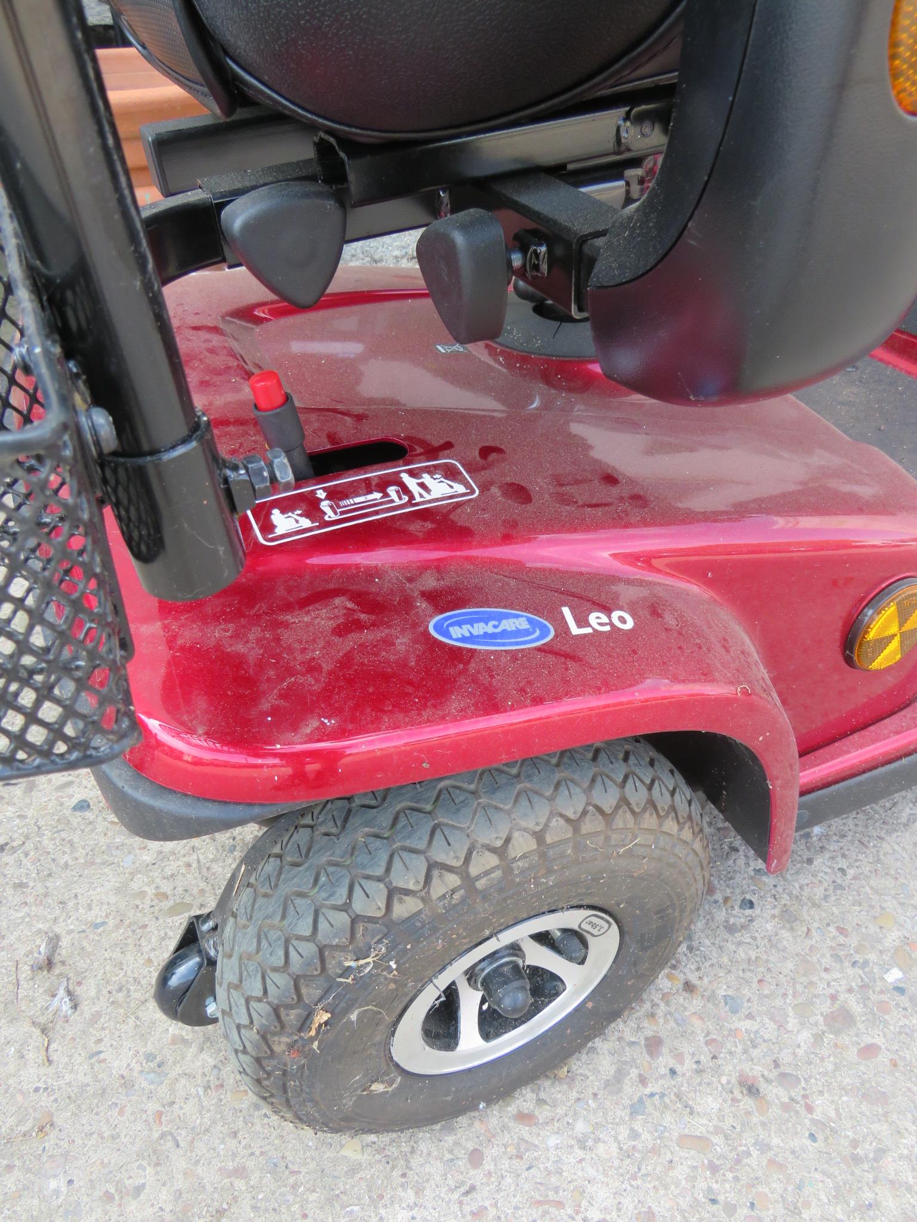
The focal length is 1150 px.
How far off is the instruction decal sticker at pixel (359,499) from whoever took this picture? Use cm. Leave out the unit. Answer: 58.4
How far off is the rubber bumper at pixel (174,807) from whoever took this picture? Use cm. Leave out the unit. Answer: 52.0
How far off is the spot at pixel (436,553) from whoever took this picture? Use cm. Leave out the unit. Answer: 56.2
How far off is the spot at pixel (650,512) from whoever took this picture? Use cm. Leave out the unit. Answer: 59.6
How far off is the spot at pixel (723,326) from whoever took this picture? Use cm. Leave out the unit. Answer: 44.5
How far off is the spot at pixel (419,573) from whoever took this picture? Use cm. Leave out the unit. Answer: 55.4
